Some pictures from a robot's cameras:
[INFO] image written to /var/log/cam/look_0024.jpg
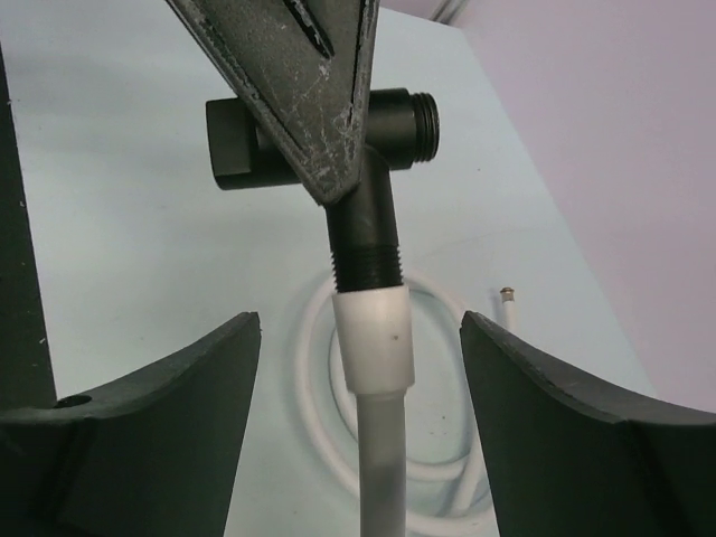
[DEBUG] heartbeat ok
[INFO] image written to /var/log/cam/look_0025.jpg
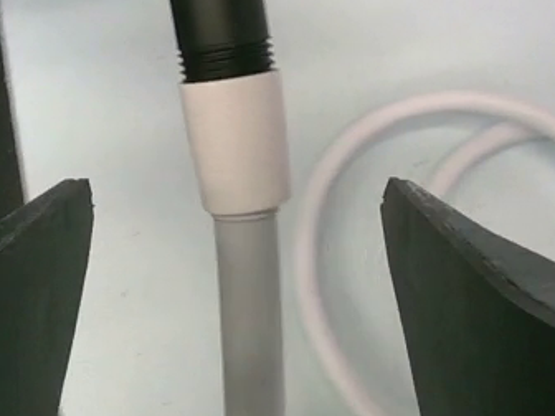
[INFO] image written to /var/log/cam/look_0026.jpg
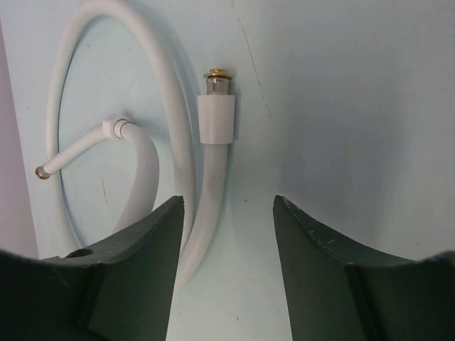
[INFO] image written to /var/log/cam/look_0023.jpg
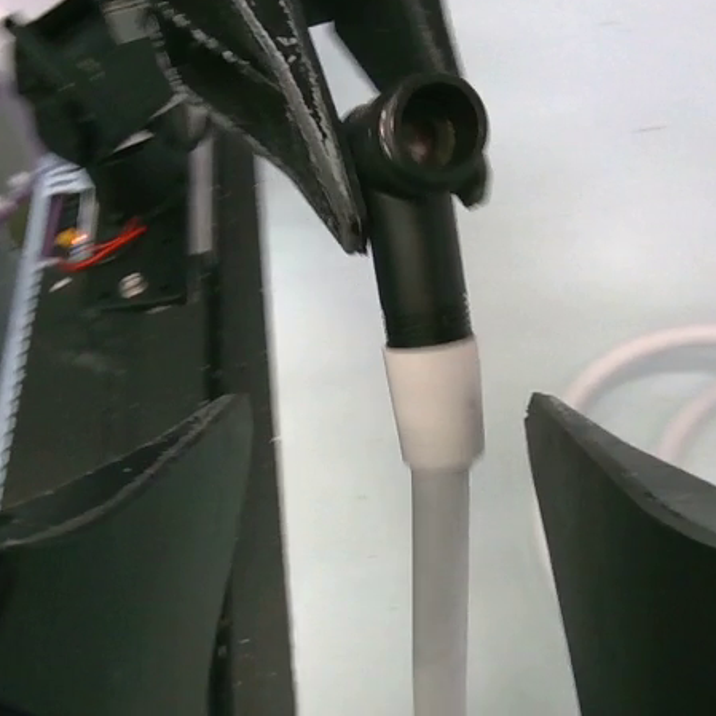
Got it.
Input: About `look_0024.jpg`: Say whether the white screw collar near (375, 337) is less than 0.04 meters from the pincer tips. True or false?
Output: true
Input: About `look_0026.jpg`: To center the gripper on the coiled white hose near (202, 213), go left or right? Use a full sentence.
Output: Relative to the end effector, the coiled white hose near (202, 213) falls on the left.
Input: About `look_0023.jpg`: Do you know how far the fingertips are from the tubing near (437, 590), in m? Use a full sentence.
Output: Measured at the fingertips, my distance to the tubing near (437, 590) is 0.046 meters.
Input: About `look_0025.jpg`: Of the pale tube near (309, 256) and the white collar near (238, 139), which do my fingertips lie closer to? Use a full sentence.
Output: For the pale tube near (309, 256) versus the white collar near (238, 139), the item nearer the tool tip is the white collar.
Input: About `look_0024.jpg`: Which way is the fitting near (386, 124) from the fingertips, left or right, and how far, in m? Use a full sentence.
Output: The left-right offset of the fitting near (386, 124) with respect to the end effector is 0.008 meters right.
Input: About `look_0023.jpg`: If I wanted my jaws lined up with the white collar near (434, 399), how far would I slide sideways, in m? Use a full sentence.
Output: The off-center distance of the white collar near (434, 399) from the gripper centerline is 0.010 meters right.
